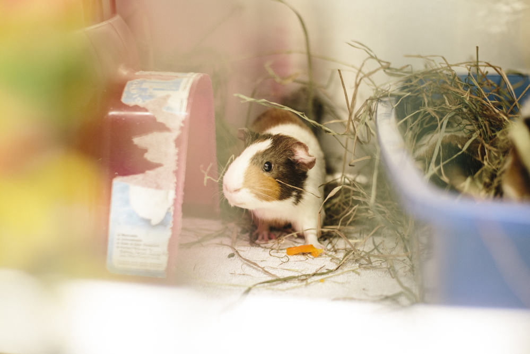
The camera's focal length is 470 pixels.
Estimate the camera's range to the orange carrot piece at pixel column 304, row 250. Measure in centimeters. Estimated at 37.5 centimeters.
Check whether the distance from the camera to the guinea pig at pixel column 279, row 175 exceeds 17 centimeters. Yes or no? Yes
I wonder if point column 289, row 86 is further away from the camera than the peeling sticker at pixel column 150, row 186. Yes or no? Yes
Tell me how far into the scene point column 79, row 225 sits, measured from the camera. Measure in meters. Looks like 0.329 meters.
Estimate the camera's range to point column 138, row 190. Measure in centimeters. Somewhere near 31.7 centimeters.
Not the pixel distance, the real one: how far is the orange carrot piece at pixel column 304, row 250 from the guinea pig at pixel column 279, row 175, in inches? 2.5 inches or so.
